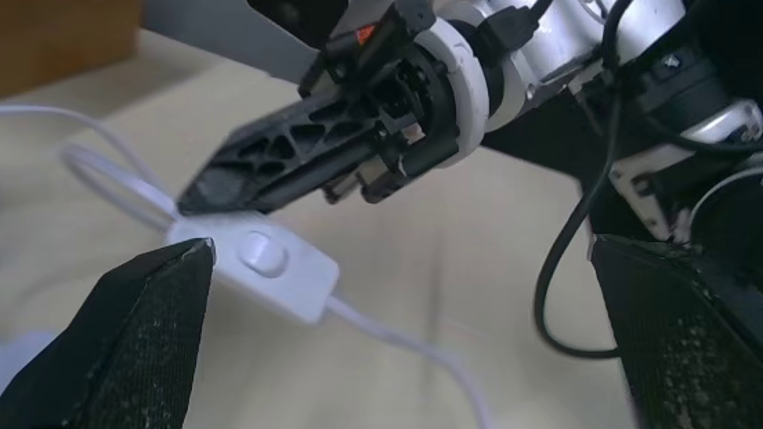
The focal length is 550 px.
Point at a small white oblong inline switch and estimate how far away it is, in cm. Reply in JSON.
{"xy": [263, 253], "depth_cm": 16.9}
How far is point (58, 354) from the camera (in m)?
0.062
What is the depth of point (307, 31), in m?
0.218
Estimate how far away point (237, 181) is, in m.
0.174
